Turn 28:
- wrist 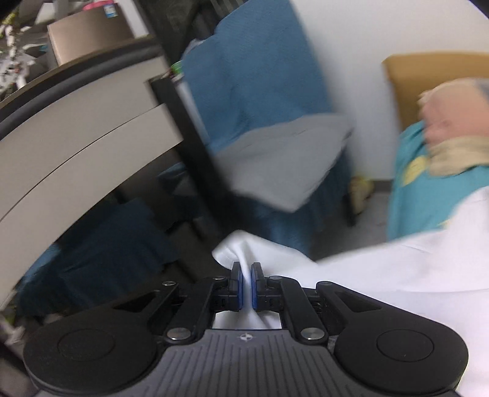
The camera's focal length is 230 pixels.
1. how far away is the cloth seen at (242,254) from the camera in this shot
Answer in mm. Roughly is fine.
147
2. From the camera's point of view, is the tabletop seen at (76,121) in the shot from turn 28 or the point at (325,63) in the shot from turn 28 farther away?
point at (325,63) in the shot from turn 28
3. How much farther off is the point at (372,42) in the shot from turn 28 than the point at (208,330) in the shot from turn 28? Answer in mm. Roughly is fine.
465
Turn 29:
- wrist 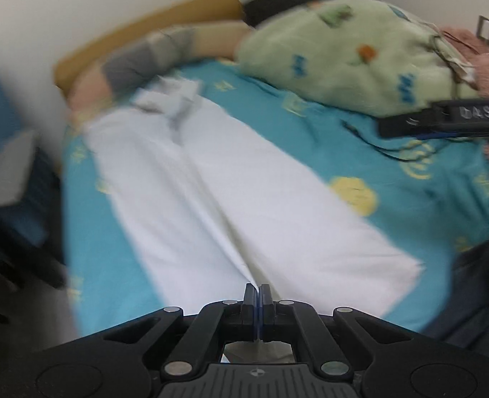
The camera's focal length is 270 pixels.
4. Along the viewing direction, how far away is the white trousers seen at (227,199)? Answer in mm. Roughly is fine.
395
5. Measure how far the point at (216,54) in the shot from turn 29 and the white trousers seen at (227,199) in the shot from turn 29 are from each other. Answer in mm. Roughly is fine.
624
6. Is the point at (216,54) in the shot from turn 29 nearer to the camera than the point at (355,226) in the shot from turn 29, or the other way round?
point at (355,226) in the shot from turn 29
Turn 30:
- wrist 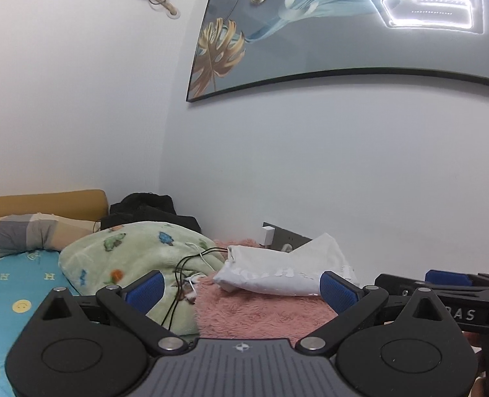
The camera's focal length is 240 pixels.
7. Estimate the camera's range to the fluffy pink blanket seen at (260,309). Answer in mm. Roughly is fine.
418
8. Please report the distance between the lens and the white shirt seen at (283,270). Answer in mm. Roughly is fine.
457
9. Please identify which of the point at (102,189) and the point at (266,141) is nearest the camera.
point at (266,141)
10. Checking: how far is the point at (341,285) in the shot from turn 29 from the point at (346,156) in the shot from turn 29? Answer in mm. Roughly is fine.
225
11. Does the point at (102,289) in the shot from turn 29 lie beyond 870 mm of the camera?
No.
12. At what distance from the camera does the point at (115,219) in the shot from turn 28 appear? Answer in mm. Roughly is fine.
647
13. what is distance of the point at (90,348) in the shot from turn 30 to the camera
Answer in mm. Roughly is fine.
46
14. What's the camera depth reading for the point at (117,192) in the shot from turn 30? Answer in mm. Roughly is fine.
1392
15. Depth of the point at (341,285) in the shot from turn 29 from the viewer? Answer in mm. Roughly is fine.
290
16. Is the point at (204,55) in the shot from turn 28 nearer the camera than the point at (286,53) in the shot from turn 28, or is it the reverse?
point at (286,53) in the shot from turn 28
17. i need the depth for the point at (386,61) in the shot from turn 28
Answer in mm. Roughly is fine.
476
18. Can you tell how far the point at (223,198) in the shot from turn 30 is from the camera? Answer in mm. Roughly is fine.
1042
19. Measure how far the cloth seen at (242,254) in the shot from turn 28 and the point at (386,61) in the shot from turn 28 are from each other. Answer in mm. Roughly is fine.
717
